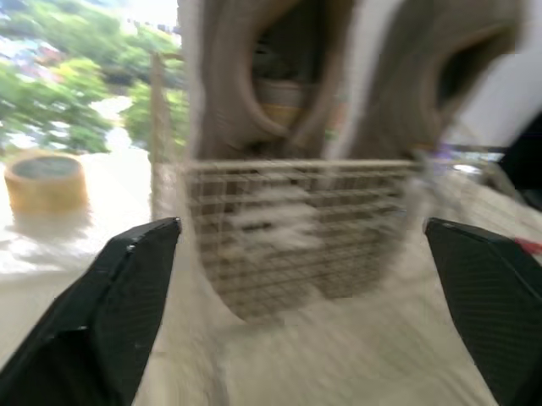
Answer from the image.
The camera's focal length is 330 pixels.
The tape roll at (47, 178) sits 34.0 centimeters from the camera.
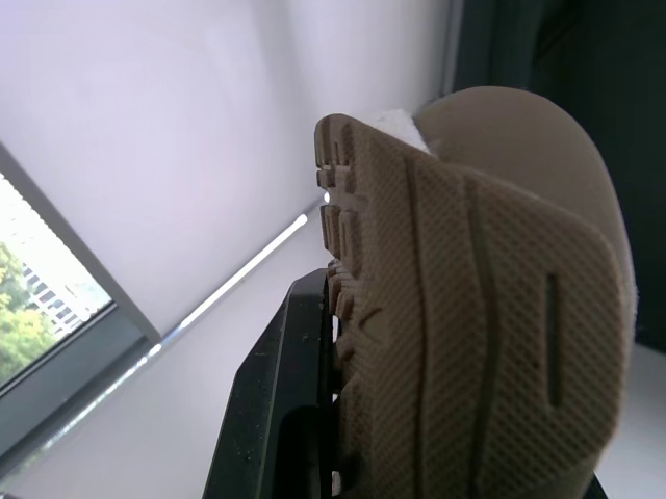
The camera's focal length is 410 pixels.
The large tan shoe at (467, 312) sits 5.3 centimeters from the camera.
